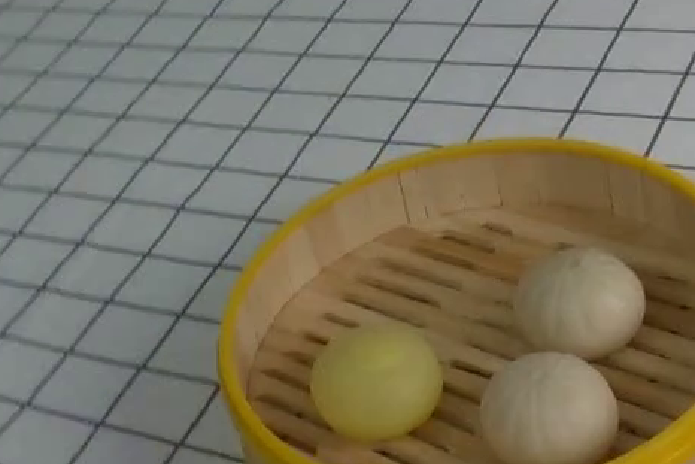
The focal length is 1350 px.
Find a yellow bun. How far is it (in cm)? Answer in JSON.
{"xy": [379, 367], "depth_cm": 55.8}
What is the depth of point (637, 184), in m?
0.607
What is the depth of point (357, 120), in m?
0.806
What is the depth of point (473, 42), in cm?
83.1
